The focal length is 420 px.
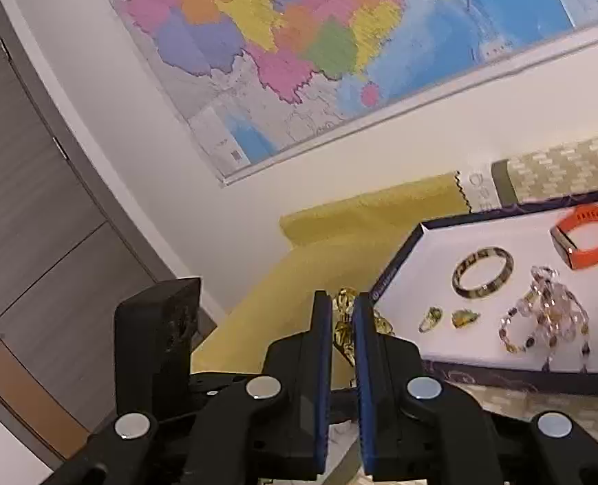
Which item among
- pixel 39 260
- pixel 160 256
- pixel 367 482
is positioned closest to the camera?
pixel 367 482

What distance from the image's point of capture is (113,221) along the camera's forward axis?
1.527 meters

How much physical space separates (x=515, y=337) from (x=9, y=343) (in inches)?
63.72

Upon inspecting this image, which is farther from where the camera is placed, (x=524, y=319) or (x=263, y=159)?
(x=263, y=159)

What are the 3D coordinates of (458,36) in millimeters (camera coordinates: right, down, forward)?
(167, -217, 387)

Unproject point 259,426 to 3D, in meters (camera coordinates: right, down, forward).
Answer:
(-0.008, 0.035, 0.074)

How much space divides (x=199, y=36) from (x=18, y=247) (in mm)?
1155

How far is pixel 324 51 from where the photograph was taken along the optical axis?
52.0cm

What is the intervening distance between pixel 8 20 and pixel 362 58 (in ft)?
5.303

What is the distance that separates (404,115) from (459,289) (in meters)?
0.248

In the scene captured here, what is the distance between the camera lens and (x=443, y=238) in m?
0.460

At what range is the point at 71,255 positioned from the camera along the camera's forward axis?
143.6 cm

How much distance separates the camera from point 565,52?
0.320 meters

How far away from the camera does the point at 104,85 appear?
3.589 ft

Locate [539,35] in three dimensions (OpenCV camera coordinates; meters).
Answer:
(0.232, -0.199, 0.327)

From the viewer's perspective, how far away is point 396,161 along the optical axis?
0.570 metres

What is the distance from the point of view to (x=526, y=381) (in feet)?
0.789

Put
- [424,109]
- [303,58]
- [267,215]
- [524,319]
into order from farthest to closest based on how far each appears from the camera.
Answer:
[267,215] → [303,58] → [424,109] → [524,319]

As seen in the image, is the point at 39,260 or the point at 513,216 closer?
the point at 513,216

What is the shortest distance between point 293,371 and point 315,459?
2.4cm

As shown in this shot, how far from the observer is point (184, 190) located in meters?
1.166

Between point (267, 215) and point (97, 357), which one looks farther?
point (97, 357)

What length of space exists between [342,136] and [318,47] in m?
0.143
